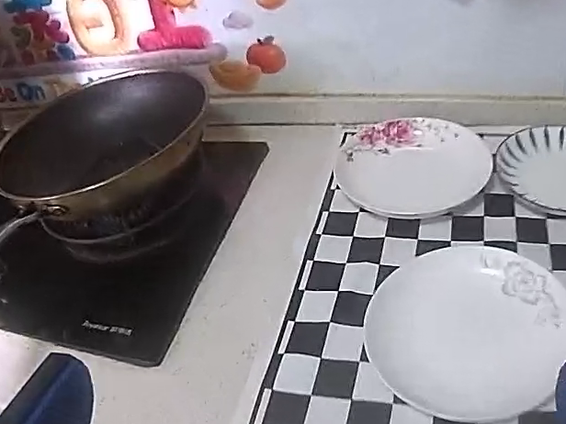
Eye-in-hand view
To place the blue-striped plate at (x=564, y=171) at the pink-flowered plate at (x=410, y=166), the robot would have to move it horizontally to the left in the image.
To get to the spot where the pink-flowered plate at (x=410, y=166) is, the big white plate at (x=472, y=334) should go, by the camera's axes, 1 inch left, 7 inches up and 9 inches forward.
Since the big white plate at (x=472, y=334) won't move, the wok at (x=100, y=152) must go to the right in the image to meet it.
